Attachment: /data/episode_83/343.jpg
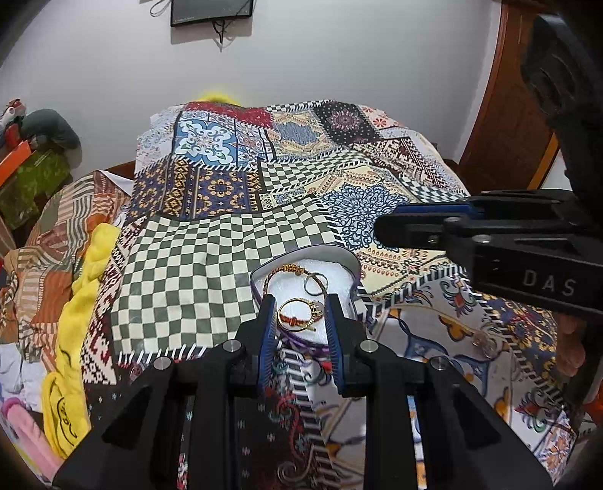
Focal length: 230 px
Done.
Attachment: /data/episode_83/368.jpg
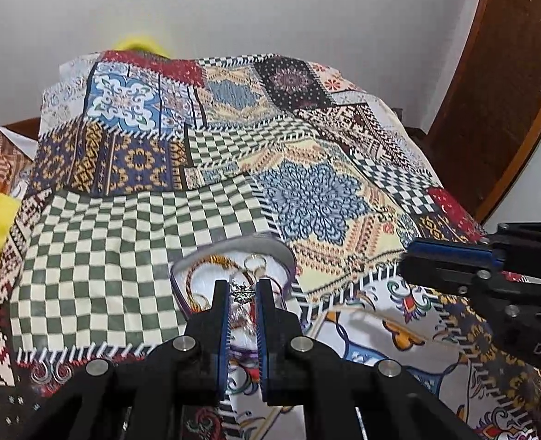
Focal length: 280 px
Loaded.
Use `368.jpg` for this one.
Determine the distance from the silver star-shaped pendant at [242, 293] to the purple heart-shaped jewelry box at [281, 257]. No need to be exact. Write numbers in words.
Two inches.
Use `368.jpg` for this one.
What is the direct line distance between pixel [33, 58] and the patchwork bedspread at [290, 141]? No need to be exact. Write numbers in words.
Fifty inches.
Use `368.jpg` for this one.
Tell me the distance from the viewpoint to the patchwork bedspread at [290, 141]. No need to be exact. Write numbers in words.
Sixteen inches.
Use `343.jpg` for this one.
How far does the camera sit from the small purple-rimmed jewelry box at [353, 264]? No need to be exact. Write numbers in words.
Eight inches.
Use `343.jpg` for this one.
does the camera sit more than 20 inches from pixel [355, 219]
Nope.
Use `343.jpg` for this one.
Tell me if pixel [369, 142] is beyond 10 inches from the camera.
Yep.
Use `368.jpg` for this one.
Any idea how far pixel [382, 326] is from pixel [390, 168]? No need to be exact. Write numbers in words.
Twelve inches.
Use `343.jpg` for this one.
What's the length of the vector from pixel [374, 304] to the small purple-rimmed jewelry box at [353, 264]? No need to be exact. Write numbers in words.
Two inches.
